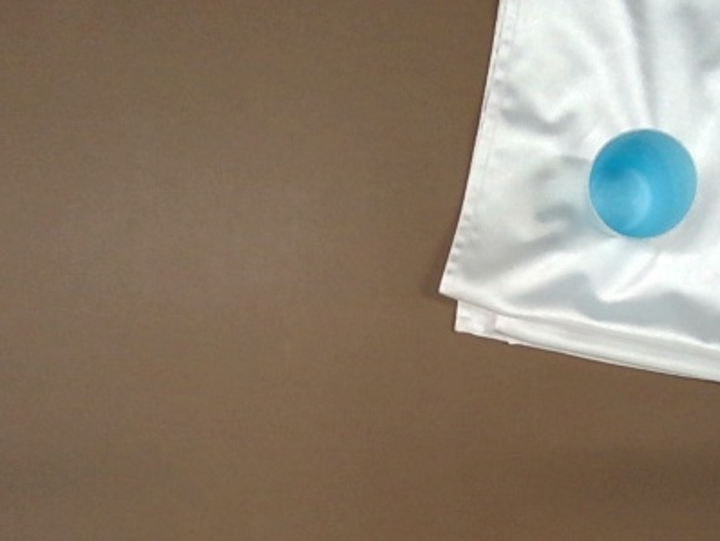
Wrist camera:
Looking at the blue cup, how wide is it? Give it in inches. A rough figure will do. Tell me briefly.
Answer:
About 3 inches across.
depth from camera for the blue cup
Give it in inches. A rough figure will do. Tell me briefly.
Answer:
Roughly 19 inches.
